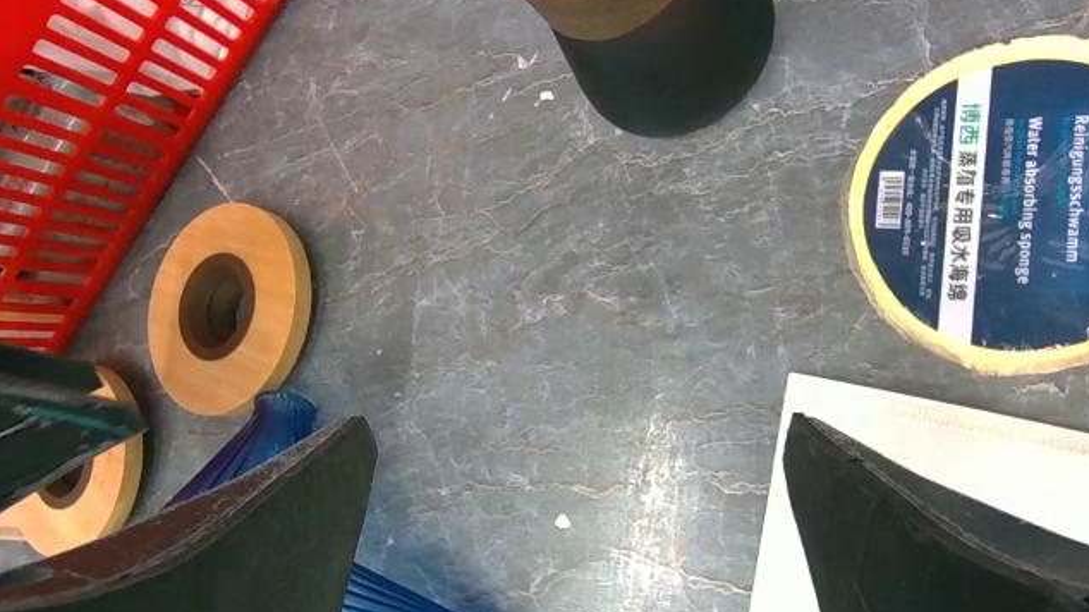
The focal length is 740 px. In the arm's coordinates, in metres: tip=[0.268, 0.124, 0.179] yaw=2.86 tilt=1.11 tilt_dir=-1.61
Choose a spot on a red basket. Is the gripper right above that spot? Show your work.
Red basket: at (60, 43)
Going straight down, the gripper lands at: (764, 453)
Offset right in the image ≈ -0.318 m
Offset up in the image ≈ 0.211 m
Image right, in the arm's axes = (cos(yaw), sin(yaw)) = (cos(2.86), sin(2.86)) = (-0.961, 0.278)
Image up, in the arm's axes = (-sin(yaw), cos(yaw)) = (-0.278, -0.961)
Move = offset right * image right + offset up * image up = -0.318 * (-0.961, 0.278) + 0.211 * (-0.278, -0.961) = (0.247, -0.291) m
Goal = tip + move = (0.268, 0.124) + (0.247, -0.291) = (0.515, -0.167) m
Distance to move = sqrt(0.247^2 + (-0.291)^2) = 0.382 m
Lined up (within 0.02 m)? 0.382 >= 0.02, so no
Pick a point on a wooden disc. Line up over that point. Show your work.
Wooden disc: at (232, 284)
Going straight down, the gripper lands at: (764, 453)
Offset right in the image ≈ -0.292 m
Offset up in the image ≈ 0.103 m
Image right, in the arm's axes = (cos(yaw), sin(yaw)) = (cos(2.86), sin(2.86)) = (-0.961, 0.278)
Image up, in the arm's axes = (-sin(yaw), cos(yaw)) = (-0.278, -0.961)
Move = offset right * image right + offset up * image up = -0.292 * (-0.961, 0.278) + 0.103 * (-0.278, -0.961) = (0.252, -0.180) m
Goal = tip + move = (0.268, 0.124) + (0.252, -0.180) = (0.520, -0.056) m
Distance to move = sqrt(0.252^2 + (-0.180)^2) = 0.310 m
Lined up already (within 0.02 m)? 0.310 >= 0.02, so no
